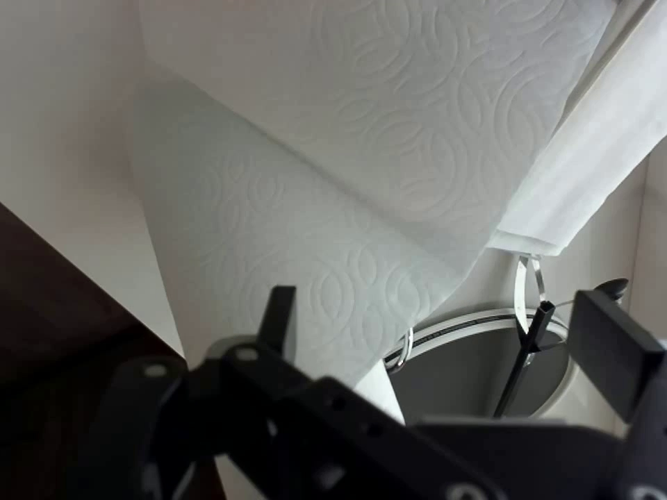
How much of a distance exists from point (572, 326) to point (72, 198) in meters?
0.404

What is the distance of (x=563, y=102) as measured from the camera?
0.236 meters

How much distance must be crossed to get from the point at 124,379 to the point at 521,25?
0.746 ft

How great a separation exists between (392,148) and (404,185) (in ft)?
0.065

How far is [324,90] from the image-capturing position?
0.274 metres

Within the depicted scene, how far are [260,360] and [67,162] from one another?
0.365 metres

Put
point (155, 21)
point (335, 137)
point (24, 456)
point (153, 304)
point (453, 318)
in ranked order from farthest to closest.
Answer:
point (24, 456)
point (453, 318)
point (153, 304)
point (155, 21)
point (335, 137)

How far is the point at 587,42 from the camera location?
9.12 inches

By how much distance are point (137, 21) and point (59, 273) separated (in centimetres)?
143.7

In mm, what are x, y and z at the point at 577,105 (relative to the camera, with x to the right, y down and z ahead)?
(127, -75, 264)

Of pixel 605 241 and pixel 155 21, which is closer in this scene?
pixel 155 21

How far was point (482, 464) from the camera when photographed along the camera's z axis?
85mm

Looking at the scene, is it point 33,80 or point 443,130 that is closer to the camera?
point 443,130

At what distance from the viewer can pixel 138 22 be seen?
1.159ft

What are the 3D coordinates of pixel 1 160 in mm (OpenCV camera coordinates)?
(-253, -69, 391)

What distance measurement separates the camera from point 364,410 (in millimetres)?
89

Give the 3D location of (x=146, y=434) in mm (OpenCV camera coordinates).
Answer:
(-32, 32, 88)

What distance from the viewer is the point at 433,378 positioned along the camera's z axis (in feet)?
2.354

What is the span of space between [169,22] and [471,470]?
34.8 centimetres

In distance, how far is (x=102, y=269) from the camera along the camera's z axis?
0.488m

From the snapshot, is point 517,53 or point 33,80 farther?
point 33,80

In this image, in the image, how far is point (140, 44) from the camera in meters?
0.362

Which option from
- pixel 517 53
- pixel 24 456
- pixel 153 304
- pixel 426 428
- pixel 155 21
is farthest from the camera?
pixel 24 456
